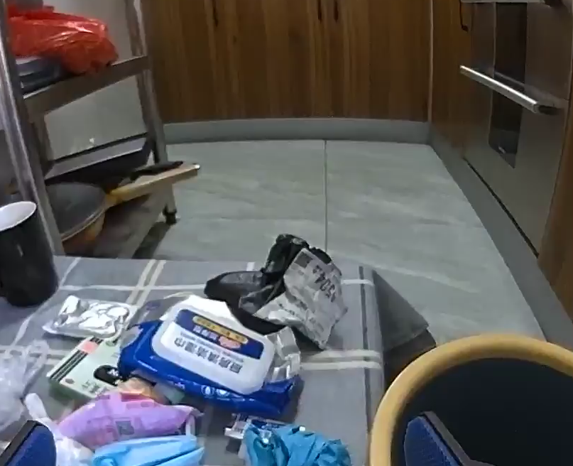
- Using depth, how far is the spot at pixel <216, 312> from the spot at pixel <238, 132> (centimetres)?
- Approx. 151.7 cm.
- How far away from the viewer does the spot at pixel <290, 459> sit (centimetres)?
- Approx. 24.5 cm.
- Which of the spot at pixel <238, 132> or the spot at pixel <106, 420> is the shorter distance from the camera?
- The spot at pixel <106, 420>.
